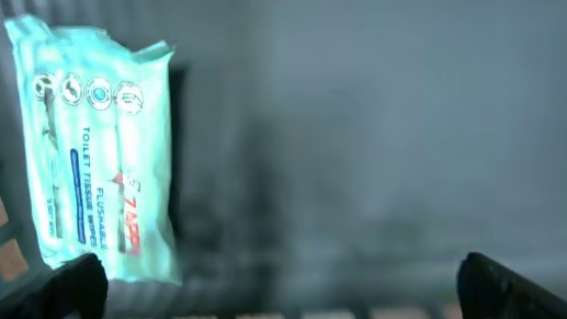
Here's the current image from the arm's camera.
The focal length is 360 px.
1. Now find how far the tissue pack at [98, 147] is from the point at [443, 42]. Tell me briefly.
Just about 16.4 cm.
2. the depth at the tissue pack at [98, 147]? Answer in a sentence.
That's 15.9 cm.
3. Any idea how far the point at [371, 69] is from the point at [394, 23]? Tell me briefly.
Estimated: 2.3 cm.
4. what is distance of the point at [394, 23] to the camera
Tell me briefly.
Looks like 15.9 cm.
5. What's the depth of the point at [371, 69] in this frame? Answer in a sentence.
The camera is 16.6 cm from the point at [371, 69].
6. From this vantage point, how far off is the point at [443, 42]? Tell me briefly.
16.1 cm.
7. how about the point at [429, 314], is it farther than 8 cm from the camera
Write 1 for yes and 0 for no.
1
